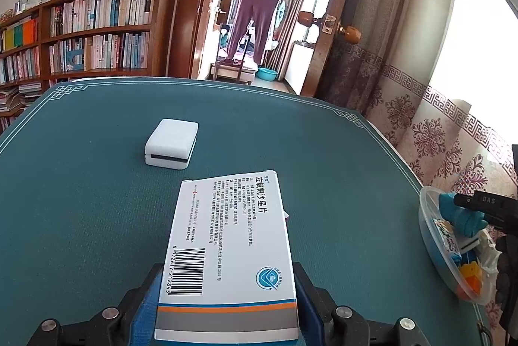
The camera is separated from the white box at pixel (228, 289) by 3.8 in.
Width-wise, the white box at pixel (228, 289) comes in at 2.4 in.
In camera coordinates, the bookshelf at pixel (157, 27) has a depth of 32.0 in.
